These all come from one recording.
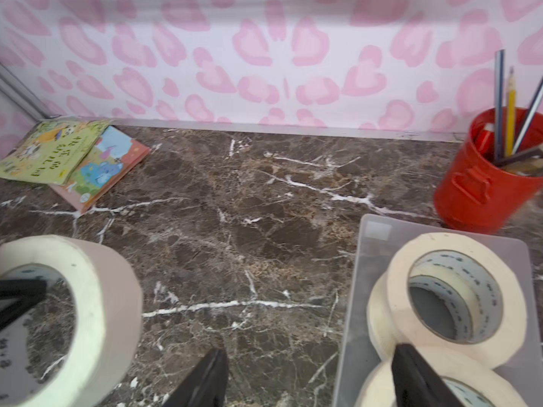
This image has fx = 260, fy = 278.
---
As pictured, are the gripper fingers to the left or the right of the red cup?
left
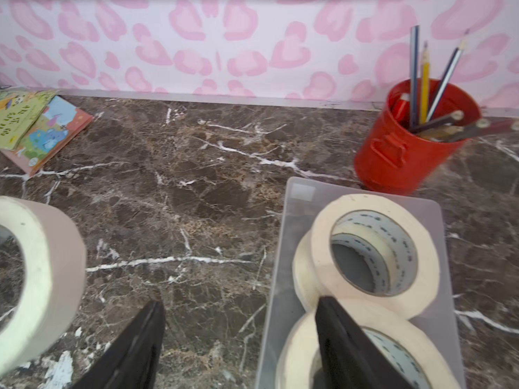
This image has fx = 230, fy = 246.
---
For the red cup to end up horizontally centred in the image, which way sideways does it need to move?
left
